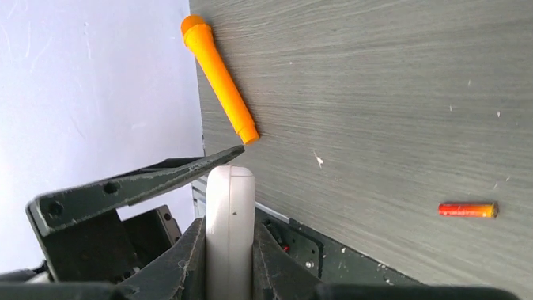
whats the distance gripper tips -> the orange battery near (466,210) about 23.7 cm
